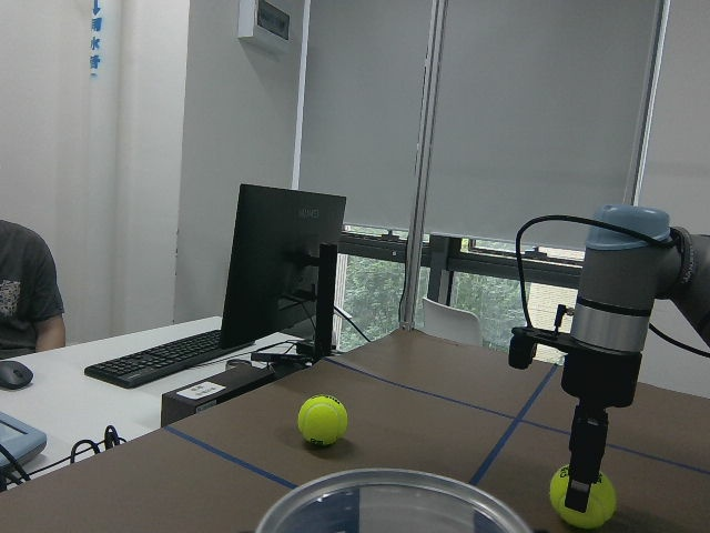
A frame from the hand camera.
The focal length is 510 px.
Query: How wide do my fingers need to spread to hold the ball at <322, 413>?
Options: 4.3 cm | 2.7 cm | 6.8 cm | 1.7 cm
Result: 6.8 cm
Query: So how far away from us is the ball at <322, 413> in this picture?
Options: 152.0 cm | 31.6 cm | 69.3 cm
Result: 69.3 cm
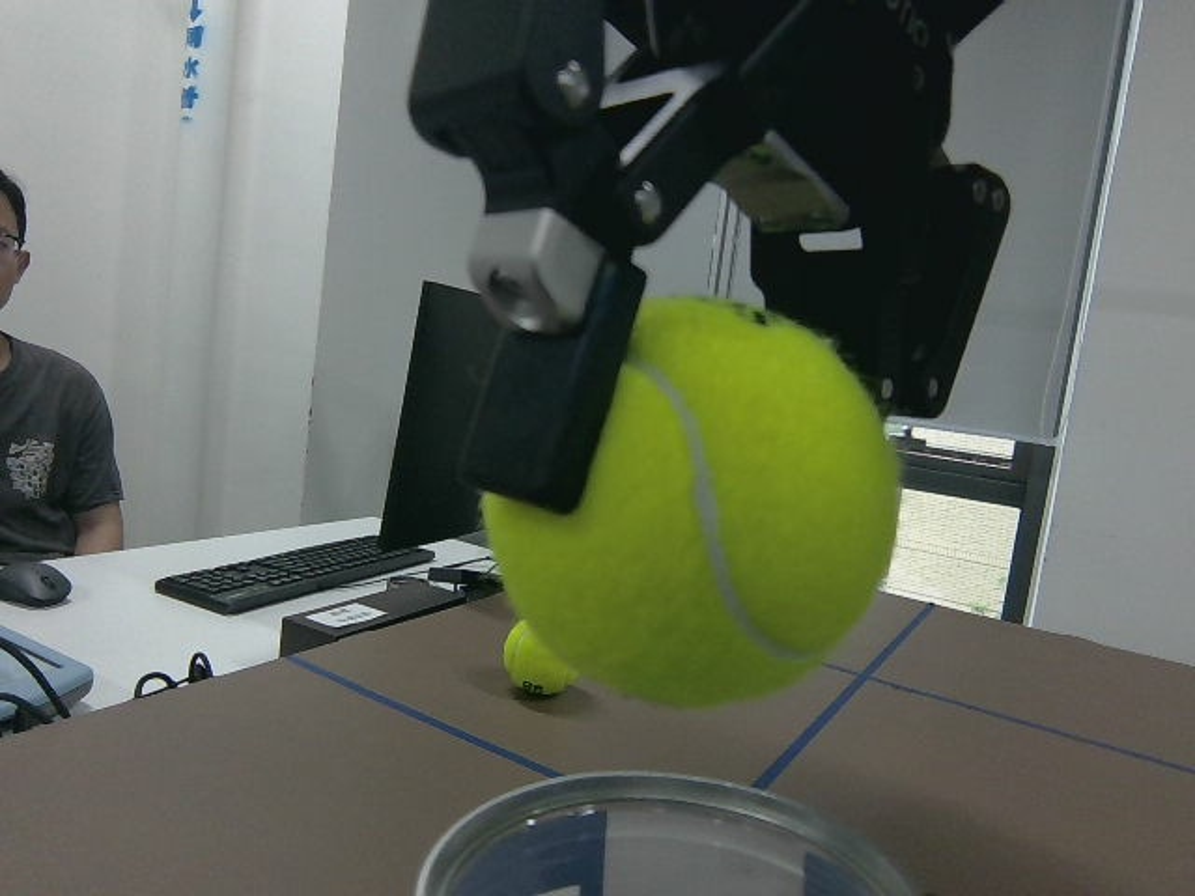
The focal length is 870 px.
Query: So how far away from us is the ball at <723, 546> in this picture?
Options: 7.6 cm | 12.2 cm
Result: 12.2 cm
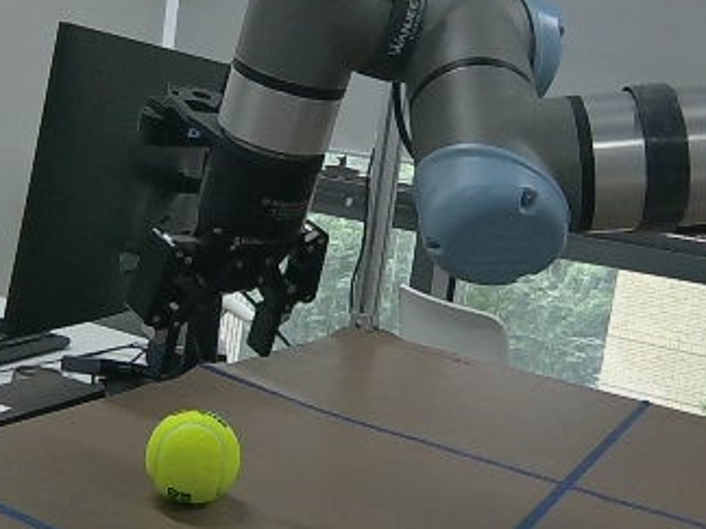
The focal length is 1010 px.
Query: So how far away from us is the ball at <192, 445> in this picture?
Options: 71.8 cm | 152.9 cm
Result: 71.8 cm
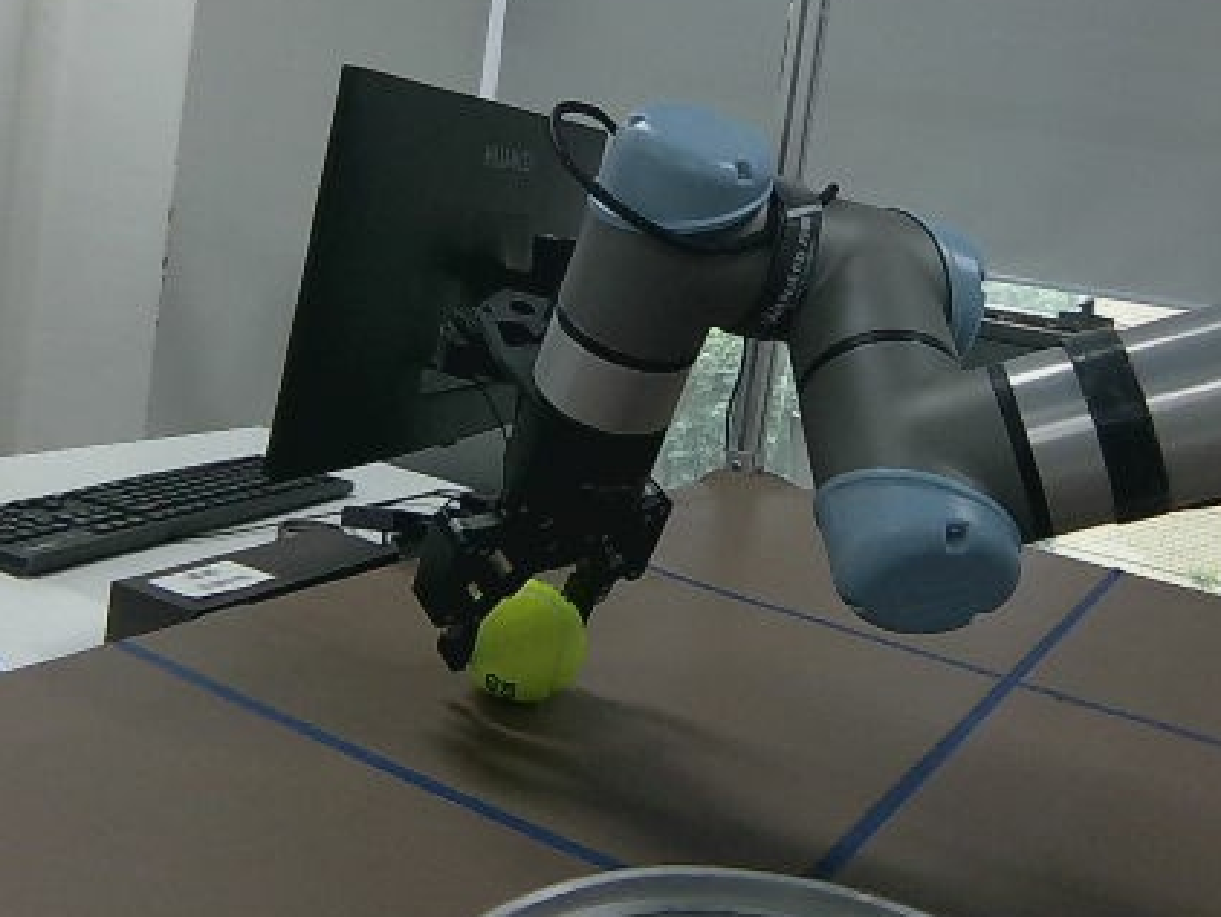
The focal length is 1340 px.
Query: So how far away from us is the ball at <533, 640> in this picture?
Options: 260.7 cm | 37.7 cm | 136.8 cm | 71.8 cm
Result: 71.8 cm
